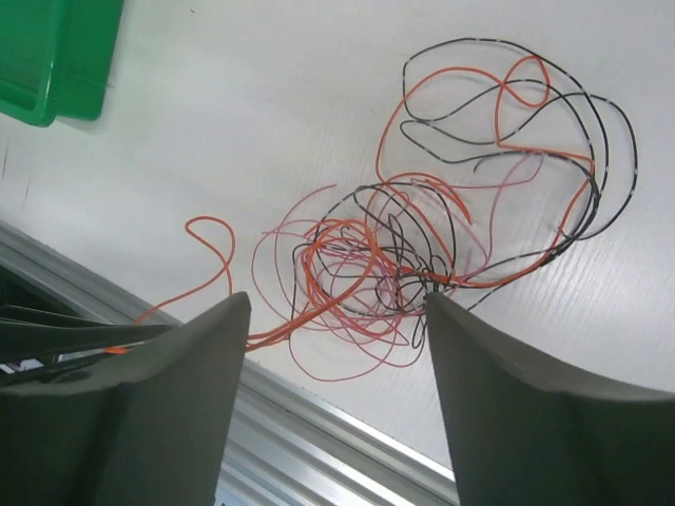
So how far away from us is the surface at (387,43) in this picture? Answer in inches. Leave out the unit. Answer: 12.0
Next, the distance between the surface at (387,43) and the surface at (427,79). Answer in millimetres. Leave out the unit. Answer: 43
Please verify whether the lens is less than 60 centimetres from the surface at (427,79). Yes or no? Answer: yes
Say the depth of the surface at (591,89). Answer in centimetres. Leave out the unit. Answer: 26.0
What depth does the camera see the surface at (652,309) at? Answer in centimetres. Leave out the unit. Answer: 25.4
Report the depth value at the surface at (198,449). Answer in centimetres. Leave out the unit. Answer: 10.0
